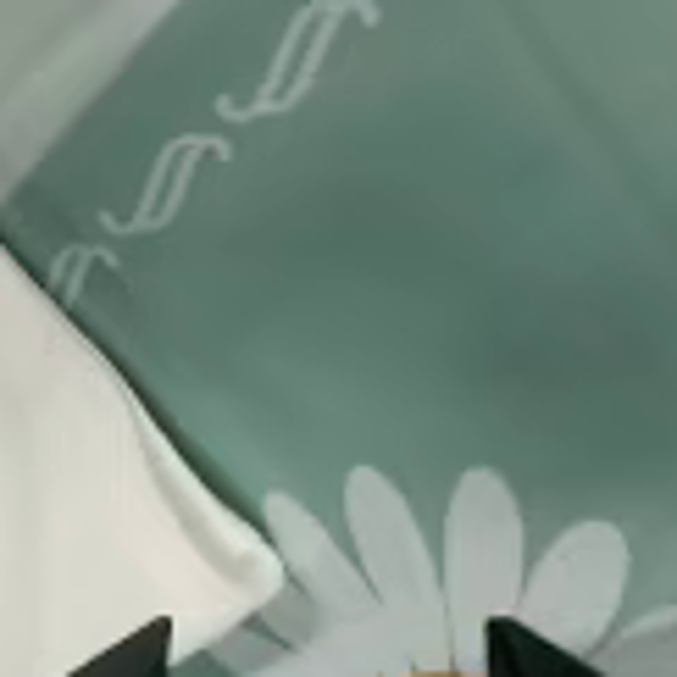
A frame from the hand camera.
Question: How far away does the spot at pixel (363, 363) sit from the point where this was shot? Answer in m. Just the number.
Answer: 0.223

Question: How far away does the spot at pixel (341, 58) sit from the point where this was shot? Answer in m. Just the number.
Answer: 0.201

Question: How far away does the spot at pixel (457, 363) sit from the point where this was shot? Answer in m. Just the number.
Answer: 0.213

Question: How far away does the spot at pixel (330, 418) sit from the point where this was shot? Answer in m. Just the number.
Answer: 0.232

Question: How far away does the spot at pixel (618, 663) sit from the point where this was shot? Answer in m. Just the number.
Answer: 0.221

